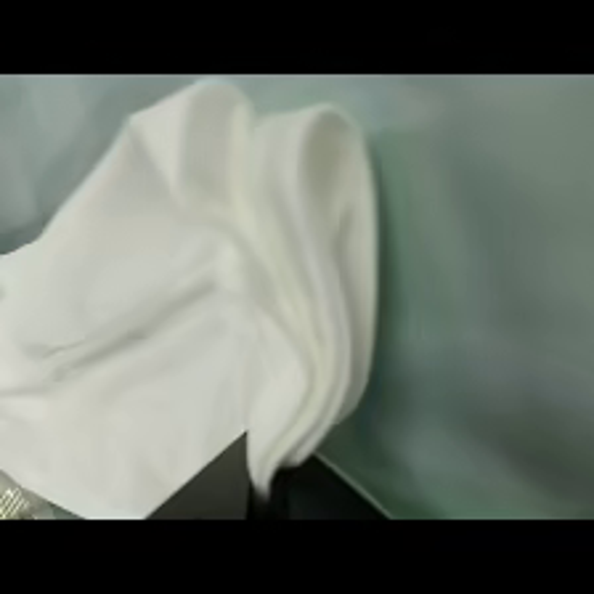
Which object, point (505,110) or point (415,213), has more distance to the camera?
point (415,213)
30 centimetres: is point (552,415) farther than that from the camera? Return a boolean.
false
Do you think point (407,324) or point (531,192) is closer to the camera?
point (531,192)
